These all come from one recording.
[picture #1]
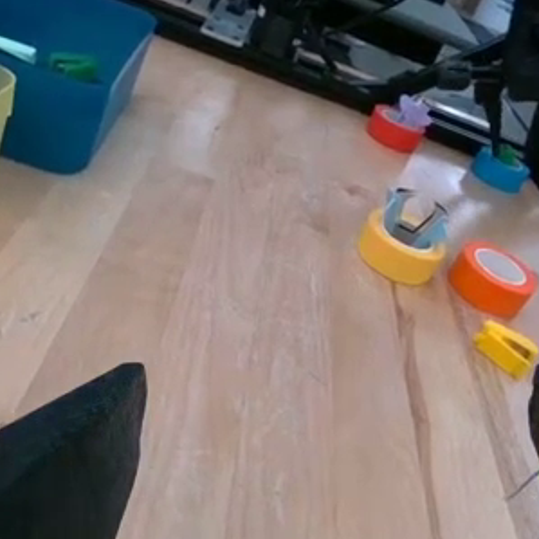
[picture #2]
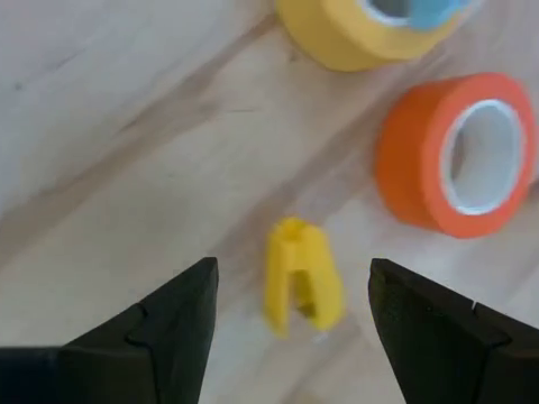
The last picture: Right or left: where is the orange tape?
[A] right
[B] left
A
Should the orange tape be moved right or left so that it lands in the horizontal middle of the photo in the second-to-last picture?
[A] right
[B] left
B
